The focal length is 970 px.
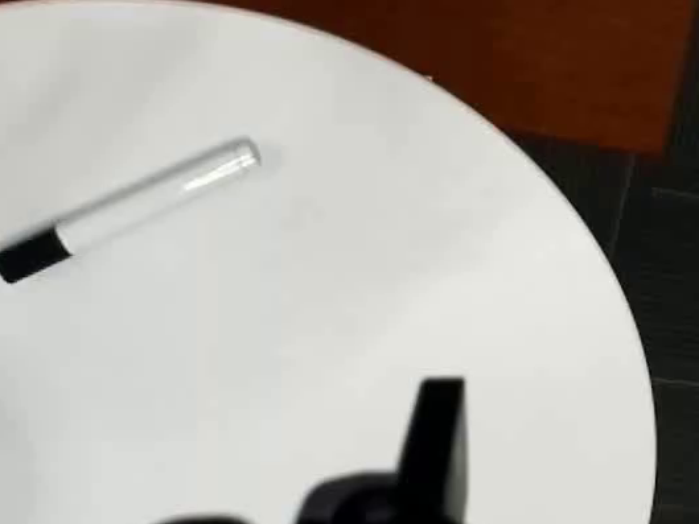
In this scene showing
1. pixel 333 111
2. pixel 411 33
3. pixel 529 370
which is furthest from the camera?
pixel 411 33

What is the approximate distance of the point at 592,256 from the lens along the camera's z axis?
0.567 meters

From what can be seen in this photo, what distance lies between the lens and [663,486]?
4.930ft

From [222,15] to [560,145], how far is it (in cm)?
89.3

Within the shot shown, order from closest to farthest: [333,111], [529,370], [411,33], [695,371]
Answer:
[333,111]
[529,370]
[411,33]
[695,371]

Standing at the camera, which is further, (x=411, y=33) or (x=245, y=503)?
(x=411, y=33)

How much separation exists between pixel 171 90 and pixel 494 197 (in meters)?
0.181

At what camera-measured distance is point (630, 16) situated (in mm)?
1300

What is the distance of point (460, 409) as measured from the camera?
0.474 feet

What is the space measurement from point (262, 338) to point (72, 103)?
0.158 meters

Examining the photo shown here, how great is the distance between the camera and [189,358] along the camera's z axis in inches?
22.62

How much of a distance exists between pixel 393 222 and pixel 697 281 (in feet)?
3.277

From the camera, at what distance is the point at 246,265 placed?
0.562m

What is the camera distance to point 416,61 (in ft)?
4.186

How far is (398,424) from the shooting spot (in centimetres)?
59.5

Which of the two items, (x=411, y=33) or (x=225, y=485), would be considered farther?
(x=411, y=33)

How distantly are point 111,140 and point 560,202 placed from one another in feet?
0.801

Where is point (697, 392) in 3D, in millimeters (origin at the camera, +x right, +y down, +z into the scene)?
(548, 207, 1464)

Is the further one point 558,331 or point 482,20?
point 482,20

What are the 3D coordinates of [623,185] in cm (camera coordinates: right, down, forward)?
(39.7, -11.4, 137.9)

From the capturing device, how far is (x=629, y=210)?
138.8 centimetres

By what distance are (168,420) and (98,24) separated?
219 mm

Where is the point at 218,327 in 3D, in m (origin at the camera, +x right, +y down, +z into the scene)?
(-0.071, 0.038, 0.571)
